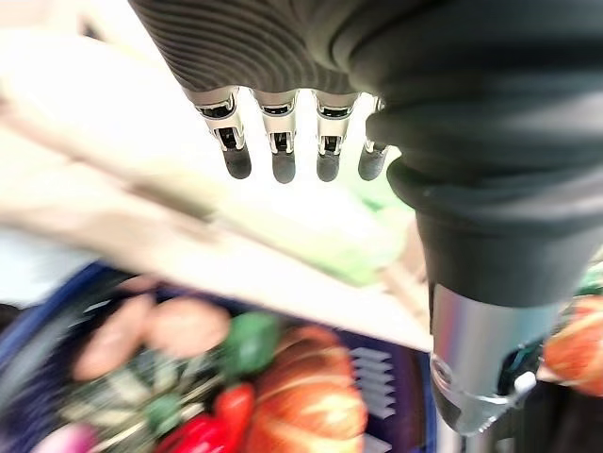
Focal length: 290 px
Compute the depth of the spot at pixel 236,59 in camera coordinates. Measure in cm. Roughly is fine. 8
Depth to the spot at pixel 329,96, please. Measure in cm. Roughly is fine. 11
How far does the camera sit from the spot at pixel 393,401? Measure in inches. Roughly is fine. 17
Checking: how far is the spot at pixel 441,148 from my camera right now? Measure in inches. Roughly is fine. 2
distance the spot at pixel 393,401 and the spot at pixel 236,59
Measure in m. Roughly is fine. 0.46
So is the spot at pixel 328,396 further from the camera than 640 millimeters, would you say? No.
